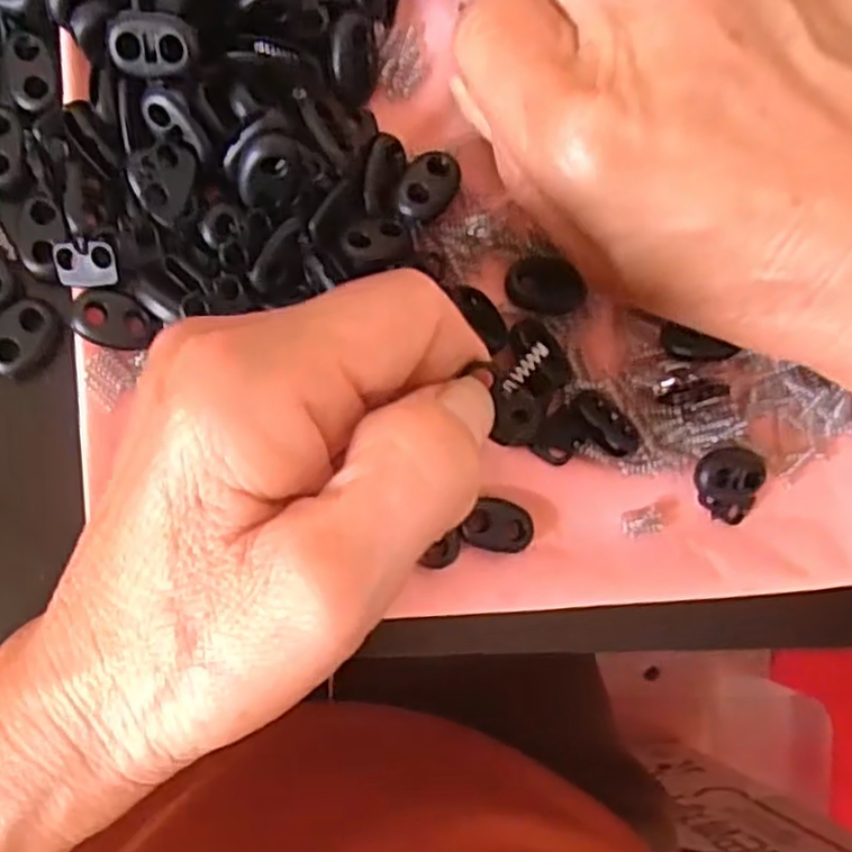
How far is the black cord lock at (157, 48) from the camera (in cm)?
19.2
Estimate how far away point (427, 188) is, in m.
0.212
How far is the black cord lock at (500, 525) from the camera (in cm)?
22.5
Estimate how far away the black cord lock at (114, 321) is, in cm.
21.0
